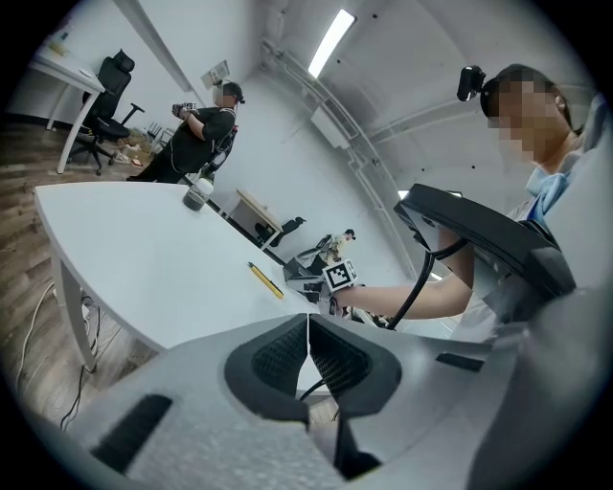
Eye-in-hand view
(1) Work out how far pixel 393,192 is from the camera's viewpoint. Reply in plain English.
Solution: Pixel 393,192 has a depth from the camera of 3.40 m.
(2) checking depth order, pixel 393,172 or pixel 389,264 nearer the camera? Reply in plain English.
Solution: Pixel 393,172 and pixel 389,264 differ in depth, and the closer of them is pixel 393,172.
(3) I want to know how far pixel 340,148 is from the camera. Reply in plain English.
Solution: Pixel 340,148 is at a depth of 3.09 m.
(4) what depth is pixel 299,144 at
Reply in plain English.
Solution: Pixel 299,144 lies at roughly 2.86 m from the camera.
